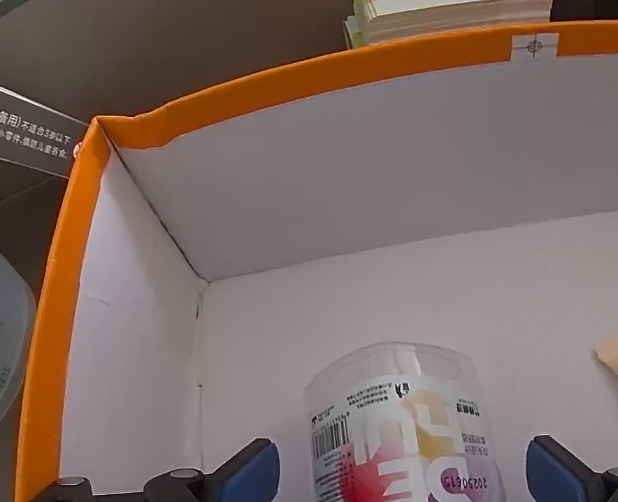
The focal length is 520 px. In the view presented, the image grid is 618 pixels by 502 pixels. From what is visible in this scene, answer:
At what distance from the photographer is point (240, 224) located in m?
0.206

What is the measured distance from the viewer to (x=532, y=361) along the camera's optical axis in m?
0.182

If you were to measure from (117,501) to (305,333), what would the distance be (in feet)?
0.435

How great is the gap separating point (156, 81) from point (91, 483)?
0.777 feet

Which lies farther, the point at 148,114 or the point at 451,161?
the point at 451,161

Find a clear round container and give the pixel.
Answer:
(404, 454)

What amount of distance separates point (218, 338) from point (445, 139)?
0.410 ft

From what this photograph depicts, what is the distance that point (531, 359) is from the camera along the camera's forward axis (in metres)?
0.183

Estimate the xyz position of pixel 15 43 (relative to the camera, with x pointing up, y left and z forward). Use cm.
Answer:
(12.4, 17.5, 25.3)

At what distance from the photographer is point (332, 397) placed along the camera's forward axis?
0.148m

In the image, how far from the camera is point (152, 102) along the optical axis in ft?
0.993

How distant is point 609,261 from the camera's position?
0.196 m

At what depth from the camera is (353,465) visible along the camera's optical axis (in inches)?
5.18

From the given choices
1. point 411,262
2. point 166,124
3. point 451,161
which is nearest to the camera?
point 166,124

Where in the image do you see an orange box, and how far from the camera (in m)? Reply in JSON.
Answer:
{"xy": [334, 62], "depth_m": 0.147}

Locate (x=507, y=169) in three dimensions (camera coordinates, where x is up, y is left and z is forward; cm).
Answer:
(3.2, -7.4, 18.6)

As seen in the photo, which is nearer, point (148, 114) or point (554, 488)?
point (554, 488)

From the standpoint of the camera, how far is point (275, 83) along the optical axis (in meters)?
0.152

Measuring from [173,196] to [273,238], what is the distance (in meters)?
0.047
